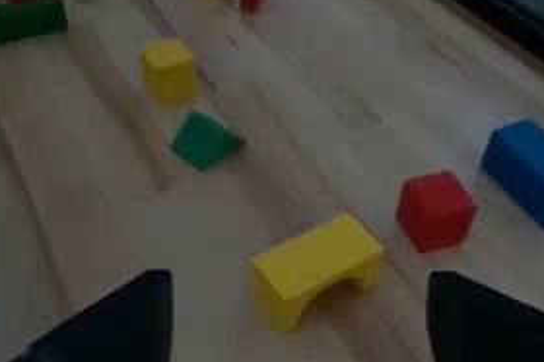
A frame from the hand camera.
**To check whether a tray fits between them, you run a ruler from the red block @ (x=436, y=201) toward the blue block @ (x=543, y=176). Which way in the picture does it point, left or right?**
Right

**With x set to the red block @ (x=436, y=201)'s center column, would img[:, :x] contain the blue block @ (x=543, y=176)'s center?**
No

